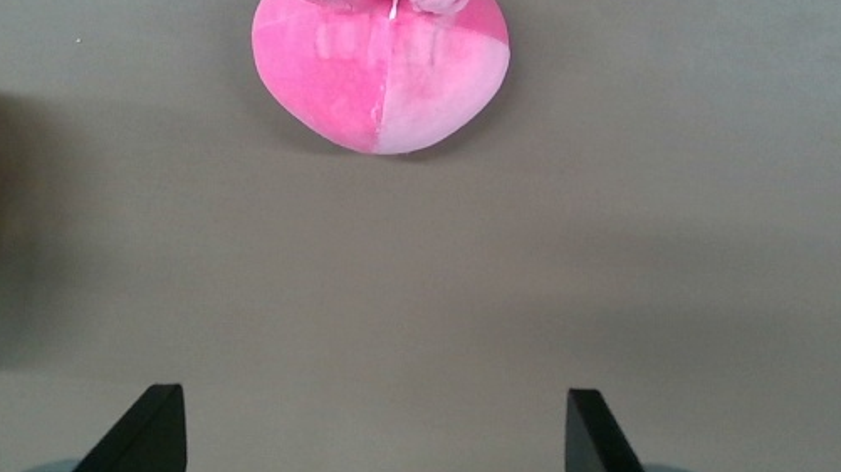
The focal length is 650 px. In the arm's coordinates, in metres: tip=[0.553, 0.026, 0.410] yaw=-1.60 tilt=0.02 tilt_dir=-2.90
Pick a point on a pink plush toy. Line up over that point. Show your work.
Pink plush toy: pixel (381, 47)
Spot straight below the gripper: (406, 173)
Offset right in the image ≈ -0.012 m
Offset up in the image ≈ 0.102 m
Image right, in the arm's axes = (cos(yaw), sin(yaw)) = (cos(-1.60), sin(-1.60)) = (-0.029, -1.000)
Image up, in the arm's axes = (-sin(yaw), cos(yaw)) = (1.000, -0.029)
Move = offset right × image right + offset up × image up = -0.012 × (-0.029, -1.000) + 0.102 × (1.000, -0.029) = (0.102, 0.009) m
New position = tip + move = (0.553, 0.026) + (0.102, 0.009) = (0.655, 0.035) m
Length of the move = √(0.102² + 0.009²) = 0.102 m
Lined up already (within 0.02 m)? 0.102 ≥ 0.02, so no
